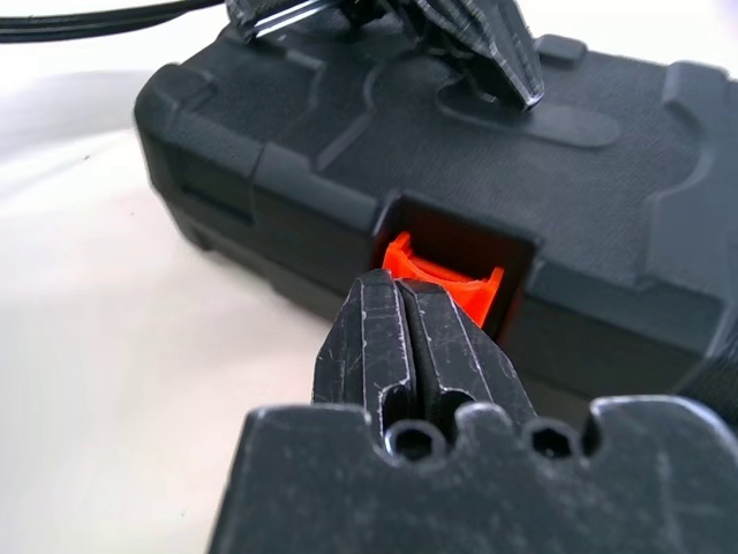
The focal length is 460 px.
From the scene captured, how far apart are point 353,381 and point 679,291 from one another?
0.087 metres

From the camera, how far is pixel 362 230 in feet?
0.412

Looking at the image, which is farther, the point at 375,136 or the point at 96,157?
the point at 96,157

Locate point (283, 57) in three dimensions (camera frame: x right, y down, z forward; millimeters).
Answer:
(-31, -83, 175)

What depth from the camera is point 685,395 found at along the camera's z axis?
0.110 m

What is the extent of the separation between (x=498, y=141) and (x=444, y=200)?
0.112ft

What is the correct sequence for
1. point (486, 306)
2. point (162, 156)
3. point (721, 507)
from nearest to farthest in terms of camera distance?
point (721, 507)
point (486, 306)
point (162, 156)

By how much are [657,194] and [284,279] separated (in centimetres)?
12.1

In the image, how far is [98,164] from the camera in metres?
0.215

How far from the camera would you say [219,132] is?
5.80 inches

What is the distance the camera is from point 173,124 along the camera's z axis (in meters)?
0.153

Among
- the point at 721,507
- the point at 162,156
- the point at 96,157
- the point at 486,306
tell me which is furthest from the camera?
the point at 96,157

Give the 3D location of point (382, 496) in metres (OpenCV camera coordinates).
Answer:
(0.002, 0.022, 0.043)

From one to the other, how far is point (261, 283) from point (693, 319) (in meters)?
0.134

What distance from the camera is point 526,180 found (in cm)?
12.9

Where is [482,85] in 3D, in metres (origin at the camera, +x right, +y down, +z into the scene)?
(0.042, -0.065, 0.157)

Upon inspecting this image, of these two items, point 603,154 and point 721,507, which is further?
point 603,154

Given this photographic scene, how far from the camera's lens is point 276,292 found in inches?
6.73

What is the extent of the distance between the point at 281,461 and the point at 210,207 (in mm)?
130

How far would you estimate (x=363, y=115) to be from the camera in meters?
0.150

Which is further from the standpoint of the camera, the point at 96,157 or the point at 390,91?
the point at 96,157

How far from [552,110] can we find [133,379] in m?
0.166

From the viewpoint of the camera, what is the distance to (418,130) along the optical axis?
0.474ft
